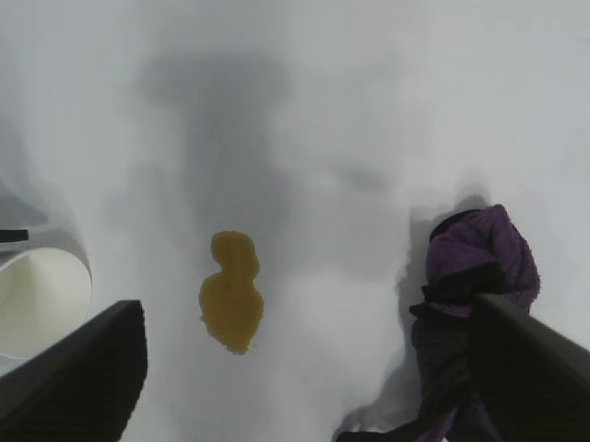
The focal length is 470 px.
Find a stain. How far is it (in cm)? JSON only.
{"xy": [232, 304], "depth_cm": 28.7}
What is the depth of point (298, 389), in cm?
27.2
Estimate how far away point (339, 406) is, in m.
0.264
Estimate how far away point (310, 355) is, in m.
0.271
